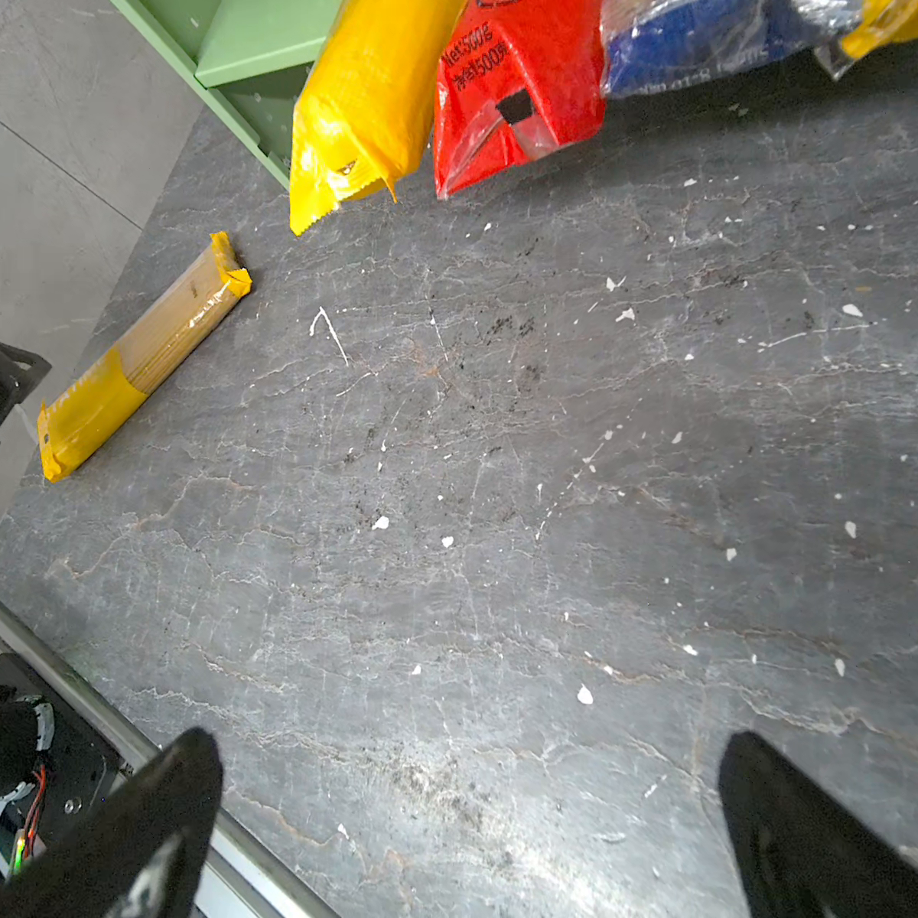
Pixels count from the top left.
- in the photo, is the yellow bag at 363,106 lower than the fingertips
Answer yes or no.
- No.
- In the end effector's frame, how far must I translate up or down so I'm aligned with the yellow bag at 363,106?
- The gripper should go 11.4 cm up.
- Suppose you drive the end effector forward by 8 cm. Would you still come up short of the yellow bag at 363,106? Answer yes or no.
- yes
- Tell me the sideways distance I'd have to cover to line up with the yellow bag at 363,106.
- My estimate is 4.3 cm to the left.
